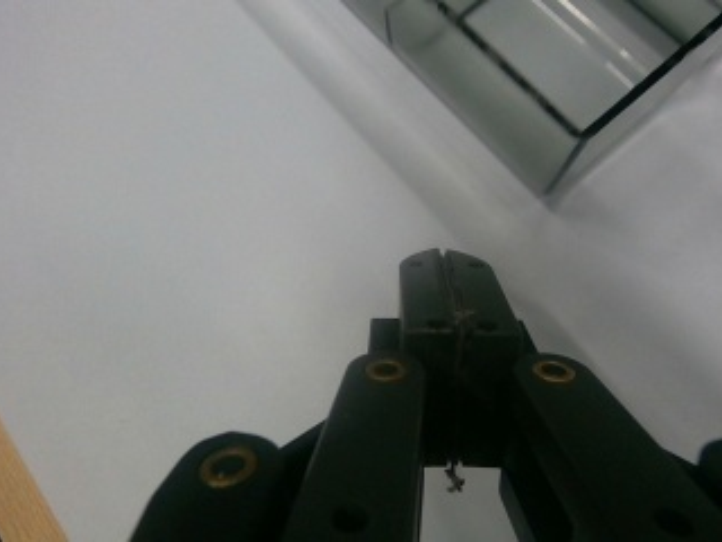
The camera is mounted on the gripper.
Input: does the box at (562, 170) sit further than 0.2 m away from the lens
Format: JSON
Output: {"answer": false}
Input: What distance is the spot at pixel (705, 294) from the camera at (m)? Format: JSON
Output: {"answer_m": 0.126}
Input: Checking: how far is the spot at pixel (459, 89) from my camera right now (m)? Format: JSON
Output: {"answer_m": 0.128}
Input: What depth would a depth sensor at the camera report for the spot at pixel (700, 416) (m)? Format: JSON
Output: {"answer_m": 0.120}
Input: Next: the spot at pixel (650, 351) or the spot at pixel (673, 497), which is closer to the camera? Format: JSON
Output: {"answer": "spot at pixel (673, 497)"}
